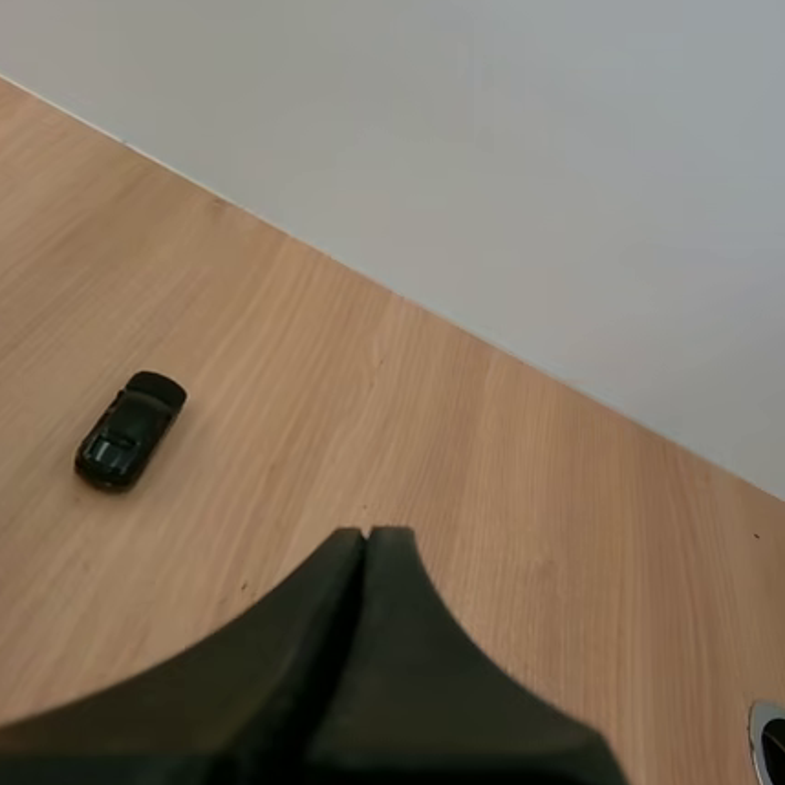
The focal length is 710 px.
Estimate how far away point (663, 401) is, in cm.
53.5
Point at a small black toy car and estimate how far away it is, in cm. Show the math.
Position in the image: (116, 451)
Edge pixels: (105, 414), (154, 446)
Size in the image = sqrt((154 - 105)**2 + (446 - 414)**2) = 59 px
Physical size ~ 2.6 cm
Distance = focal length * physical size / size in the image = 710 * 2.6 / 59 = 31.3 cm
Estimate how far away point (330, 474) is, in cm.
37.7
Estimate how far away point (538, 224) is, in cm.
46.1
